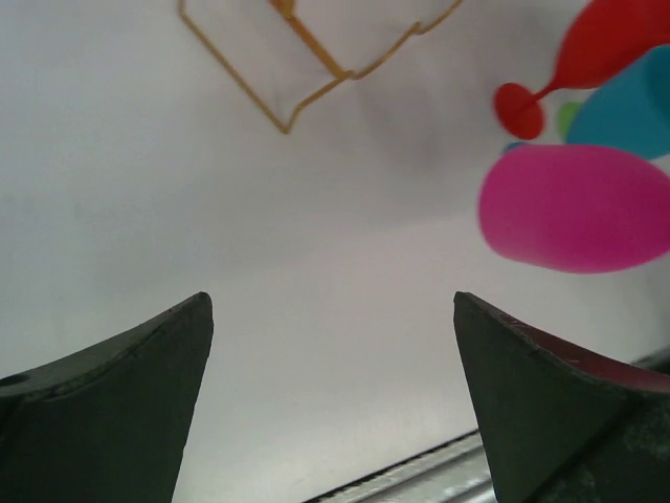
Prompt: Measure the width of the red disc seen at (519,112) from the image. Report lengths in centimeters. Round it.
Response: 5 cm

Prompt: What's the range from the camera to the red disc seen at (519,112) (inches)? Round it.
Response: 19 in

